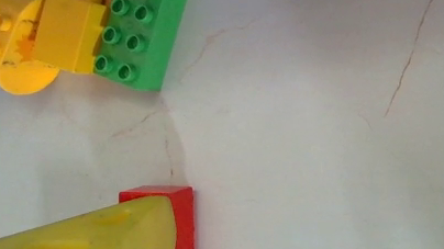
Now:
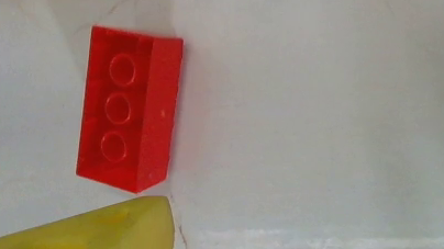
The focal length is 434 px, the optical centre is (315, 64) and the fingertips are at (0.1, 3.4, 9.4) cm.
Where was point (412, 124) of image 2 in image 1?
[389, 217]
